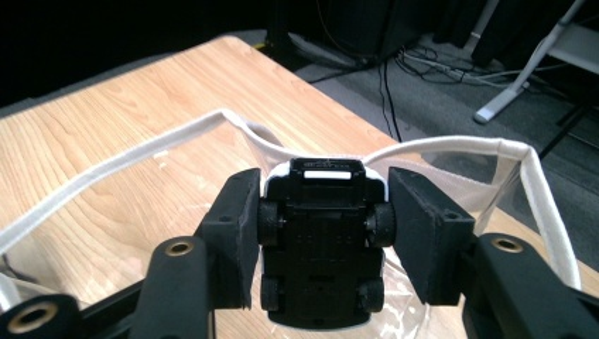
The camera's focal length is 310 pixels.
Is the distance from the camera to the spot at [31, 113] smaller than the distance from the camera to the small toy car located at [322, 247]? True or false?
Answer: False
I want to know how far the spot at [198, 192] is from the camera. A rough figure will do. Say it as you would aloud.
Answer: Fifteen inches
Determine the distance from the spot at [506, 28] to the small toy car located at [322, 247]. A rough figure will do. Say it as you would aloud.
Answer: Seventy-nine inches
